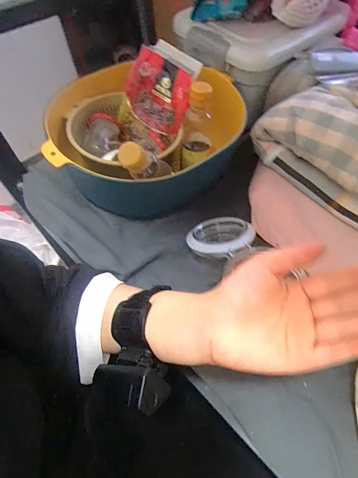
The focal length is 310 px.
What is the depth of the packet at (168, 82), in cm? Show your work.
Endpoints: (174, 46), (145, 126)
Real span ≈ 12.8 cm
Span in the image = sqrt((174 - 145)^2 + (126 - 46)^2) = 85 px
Distance from the camera = focal length * real span / span in the image = 310 * 12.8 / 85 = 46.7 cm
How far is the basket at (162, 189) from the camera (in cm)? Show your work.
Endpoints: (43, 127), (245, 127)
Real span ≈ 30.5 cm
Span in the image = 245 - 43 = 202 px
Distance from the camera = focal length * real span / span in the image = 310 * 30.5 / 202 = 46.8 cm
